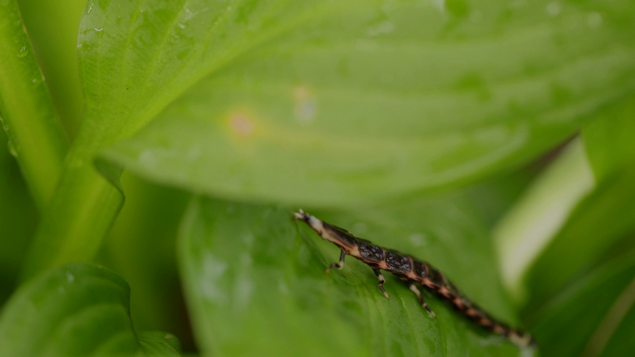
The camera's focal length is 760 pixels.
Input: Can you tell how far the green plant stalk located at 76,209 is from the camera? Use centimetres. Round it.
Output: I'd estimate 6cm.
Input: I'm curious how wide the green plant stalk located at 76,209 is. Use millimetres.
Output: Around 5mm across.
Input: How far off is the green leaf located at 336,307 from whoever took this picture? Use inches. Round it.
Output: Looks like 2in.
